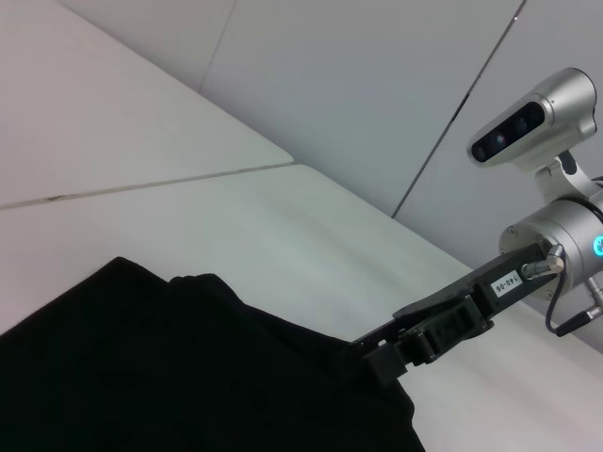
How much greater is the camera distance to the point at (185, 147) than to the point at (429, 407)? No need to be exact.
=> by 237mm
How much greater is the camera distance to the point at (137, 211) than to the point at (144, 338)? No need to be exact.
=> by 150mm
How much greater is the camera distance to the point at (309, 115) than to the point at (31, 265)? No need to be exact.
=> by 506mm
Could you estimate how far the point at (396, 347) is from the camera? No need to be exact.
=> 369mm, roughly.
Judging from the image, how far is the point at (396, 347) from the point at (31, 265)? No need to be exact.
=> Around 239mm.
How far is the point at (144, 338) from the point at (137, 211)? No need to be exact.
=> Roughly 177mm.
